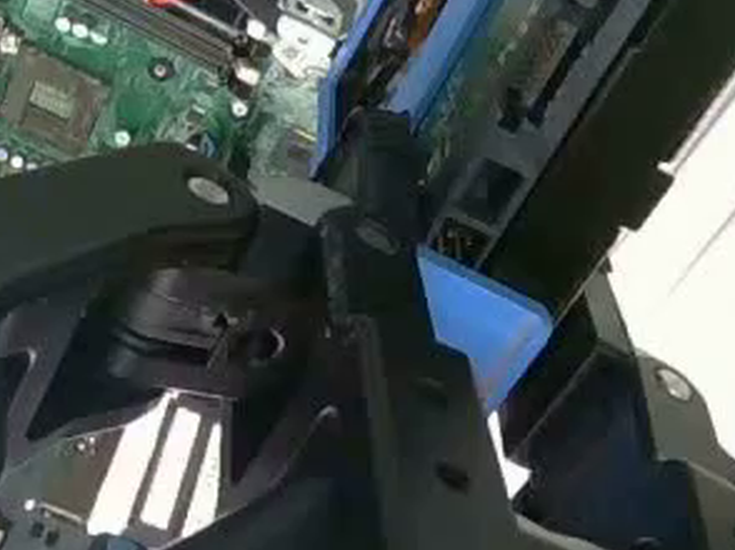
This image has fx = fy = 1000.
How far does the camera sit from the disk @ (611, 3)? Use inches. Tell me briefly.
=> Somewhere near 4.3 inches.
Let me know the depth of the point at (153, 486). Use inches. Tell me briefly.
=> Approximately 19.6 inches.
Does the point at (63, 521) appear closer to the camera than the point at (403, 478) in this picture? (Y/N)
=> N
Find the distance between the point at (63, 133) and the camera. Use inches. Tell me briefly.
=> It's 18.2 inches away.
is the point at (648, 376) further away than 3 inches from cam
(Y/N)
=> Y
